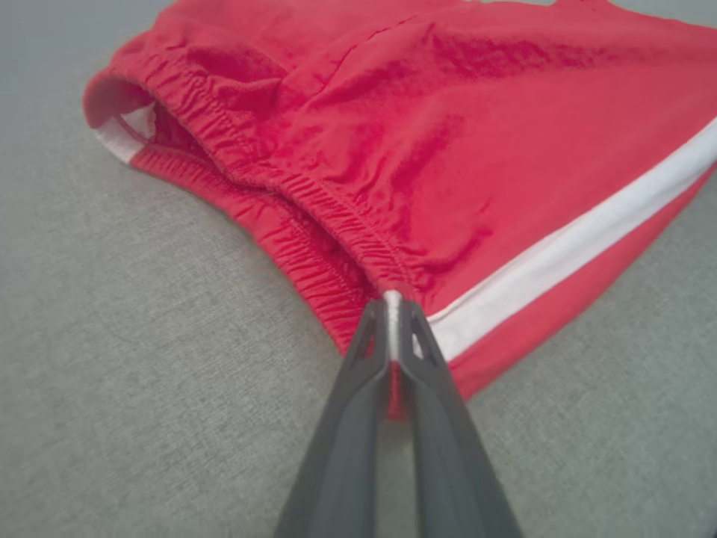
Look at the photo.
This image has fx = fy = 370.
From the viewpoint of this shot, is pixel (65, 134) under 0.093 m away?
No.
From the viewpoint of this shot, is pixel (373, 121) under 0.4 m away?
Yes.
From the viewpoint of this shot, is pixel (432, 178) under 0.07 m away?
No.
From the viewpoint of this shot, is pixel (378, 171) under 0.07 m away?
No.
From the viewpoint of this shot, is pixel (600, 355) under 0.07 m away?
No.
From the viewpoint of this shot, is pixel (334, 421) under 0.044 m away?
No.
